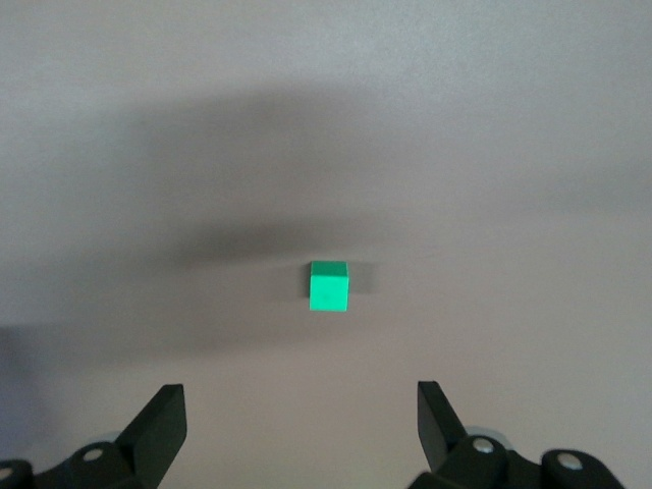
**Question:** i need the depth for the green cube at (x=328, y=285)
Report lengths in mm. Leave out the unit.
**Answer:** 366

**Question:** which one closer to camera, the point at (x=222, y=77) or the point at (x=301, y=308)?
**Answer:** point at (x=222, y=77)

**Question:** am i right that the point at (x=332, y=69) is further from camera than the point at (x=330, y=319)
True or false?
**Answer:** false

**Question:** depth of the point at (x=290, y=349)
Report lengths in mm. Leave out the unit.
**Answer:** 433

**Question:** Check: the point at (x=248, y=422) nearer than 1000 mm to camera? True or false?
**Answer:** true

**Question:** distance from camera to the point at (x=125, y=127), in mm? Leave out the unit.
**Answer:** 341

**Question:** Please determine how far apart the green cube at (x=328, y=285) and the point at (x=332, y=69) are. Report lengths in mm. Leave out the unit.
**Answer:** 187

